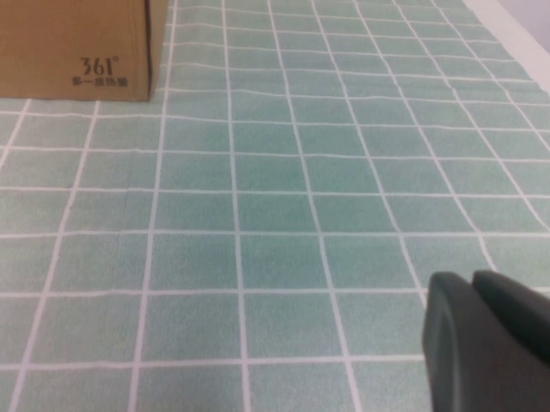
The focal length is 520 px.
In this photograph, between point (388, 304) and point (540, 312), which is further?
point (388, 304)

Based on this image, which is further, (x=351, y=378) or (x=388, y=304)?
(x=388, y=304)

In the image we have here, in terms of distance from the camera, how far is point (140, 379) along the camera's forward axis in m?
0.233

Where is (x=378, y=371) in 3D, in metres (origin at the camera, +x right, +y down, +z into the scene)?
(0.050, 0.073, 0.247)

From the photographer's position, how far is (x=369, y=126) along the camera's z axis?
39.4 centimetres

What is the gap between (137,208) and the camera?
31.0 centimetres

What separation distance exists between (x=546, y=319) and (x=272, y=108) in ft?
1.085

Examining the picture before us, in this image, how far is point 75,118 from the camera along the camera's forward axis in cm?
36.6

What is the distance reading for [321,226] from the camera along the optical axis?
0.313 meters

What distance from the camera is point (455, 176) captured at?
0.361 m

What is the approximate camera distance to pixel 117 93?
380 mm

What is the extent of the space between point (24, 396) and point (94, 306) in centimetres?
5.0

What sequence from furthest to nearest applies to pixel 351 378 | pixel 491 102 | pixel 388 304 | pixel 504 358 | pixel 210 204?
pixel 491 102 > pixel 210 204 > pixel 388 304 > pixel 351 378 > pixel 504 358

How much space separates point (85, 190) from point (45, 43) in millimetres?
112

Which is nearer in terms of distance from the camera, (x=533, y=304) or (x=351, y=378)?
(x=533, y=304)

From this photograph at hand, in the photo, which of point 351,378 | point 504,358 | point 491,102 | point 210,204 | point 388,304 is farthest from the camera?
point 491,102

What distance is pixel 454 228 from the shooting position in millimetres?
323

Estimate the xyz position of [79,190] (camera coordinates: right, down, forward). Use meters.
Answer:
(-0.116, -0.016, 0.315)

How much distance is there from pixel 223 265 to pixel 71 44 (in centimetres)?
19.0

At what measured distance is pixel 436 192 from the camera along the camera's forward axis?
34.7 cm

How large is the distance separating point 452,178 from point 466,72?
0.159 metres

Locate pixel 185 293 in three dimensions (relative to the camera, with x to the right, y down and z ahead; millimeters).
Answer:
(-45, 39, 269)

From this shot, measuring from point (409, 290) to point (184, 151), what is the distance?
0.173m
